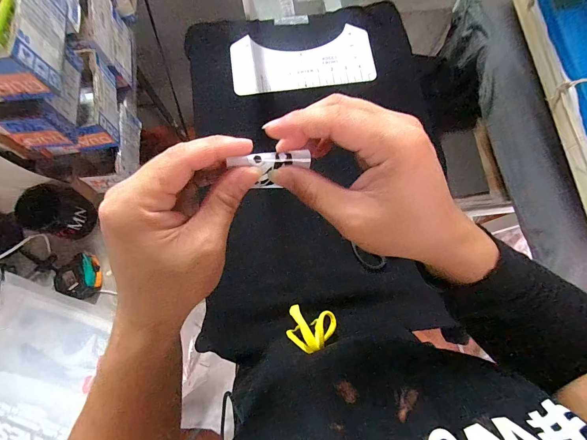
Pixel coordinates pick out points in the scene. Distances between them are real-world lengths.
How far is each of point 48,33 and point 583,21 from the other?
2.358 feet

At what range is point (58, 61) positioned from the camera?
1.311 ft

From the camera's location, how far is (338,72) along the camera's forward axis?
0.541 metres

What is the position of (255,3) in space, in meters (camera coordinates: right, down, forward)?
(-0.094, -0.530, 0.736)

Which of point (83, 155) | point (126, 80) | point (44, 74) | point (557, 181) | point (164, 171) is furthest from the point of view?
point (126, 80)

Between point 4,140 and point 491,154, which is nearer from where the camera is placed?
point 4,140

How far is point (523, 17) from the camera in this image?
1.567ft

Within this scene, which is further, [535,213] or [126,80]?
[126,80]

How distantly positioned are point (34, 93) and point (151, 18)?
49.2cm

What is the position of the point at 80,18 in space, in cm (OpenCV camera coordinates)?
(-37.6, -35.6, 53.0)

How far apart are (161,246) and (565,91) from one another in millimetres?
555

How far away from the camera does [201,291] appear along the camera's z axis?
7.33 inches

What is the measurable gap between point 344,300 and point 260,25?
0.544m

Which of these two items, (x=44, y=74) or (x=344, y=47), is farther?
(x=344, y=47)

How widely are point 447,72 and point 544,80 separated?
0.188 m

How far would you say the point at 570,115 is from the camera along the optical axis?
41.8 centimetres

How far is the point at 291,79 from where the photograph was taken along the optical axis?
53.7 cm

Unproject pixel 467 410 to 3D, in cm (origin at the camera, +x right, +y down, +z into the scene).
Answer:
(11.1, 12.2, 19.2)

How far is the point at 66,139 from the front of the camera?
1.491ft

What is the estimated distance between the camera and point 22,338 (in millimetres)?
554

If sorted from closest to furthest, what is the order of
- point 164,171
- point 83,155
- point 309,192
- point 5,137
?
point 164,171 < point 309,192 < point 5,137 < point 83,155

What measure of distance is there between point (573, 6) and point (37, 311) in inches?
39.63

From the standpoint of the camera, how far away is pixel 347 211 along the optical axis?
0.178 m
